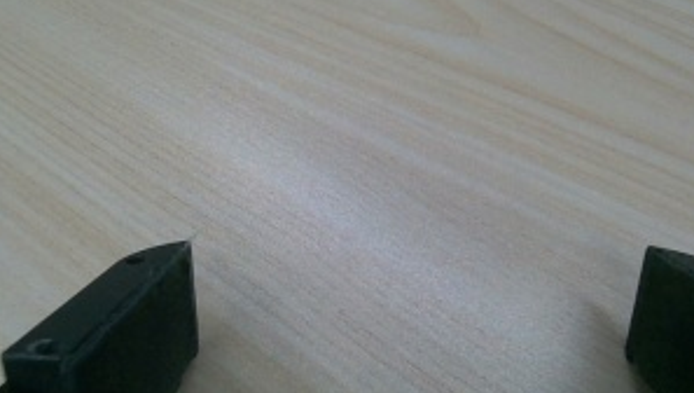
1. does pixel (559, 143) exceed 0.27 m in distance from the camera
no
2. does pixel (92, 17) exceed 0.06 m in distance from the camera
yes
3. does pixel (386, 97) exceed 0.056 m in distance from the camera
yes
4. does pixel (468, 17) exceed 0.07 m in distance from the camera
yes
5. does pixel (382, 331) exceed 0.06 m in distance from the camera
yes
